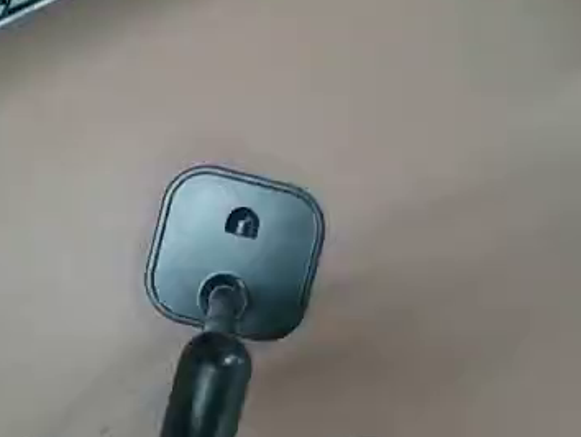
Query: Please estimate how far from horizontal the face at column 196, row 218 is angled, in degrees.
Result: 3 degrees
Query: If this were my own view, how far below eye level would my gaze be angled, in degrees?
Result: 83 degrees
